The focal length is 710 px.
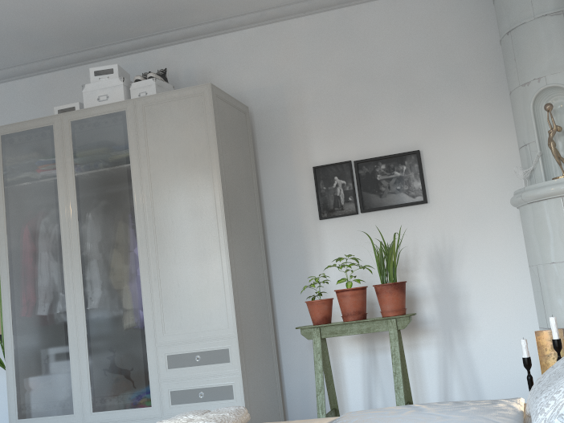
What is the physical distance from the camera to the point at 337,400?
405 centimetres

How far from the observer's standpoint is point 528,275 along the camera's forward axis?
4.09 metres

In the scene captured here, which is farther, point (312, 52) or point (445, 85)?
point (312, 52)

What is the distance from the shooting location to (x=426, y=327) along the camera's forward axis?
4.25 metres

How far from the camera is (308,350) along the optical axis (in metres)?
4.46

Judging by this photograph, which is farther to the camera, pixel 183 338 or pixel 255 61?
pixel 255 61

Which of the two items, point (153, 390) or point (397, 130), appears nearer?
point (153, 390)

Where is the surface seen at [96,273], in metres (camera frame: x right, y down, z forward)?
(-1.71, 0.57, 6.69)

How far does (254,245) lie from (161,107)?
974 millimetres

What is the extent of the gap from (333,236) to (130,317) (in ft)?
8.64

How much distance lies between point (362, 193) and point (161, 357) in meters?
1.54

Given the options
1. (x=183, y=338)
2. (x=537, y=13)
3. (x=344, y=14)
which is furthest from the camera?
(x=344, y=14)

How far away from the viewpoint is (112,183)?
7100mm

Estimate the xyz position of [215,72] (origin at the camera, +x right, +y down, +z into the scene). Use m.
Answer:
(-0.45, -0.94, 4.80)

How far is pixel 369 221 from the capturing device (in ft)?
14.5

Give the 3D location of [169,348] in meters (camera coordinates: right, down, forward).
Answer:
(-0.61, 0.74, 3.93)

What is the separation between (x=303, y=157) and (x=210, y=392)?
1.58 metres

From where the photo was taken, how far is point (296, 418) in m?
4.44

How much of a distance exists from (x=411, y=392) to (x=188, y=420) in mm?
2251

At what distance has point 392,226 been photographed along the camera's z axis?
4360mm

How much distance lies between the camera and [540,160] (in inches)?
139

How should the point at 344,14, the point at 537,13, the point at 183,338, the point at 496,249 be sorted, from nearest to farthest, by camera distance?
the point at 537,13, the point at 183,338, the point at 496,249, the point at 344,14

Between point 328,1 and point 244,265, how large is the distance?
179 centimetres
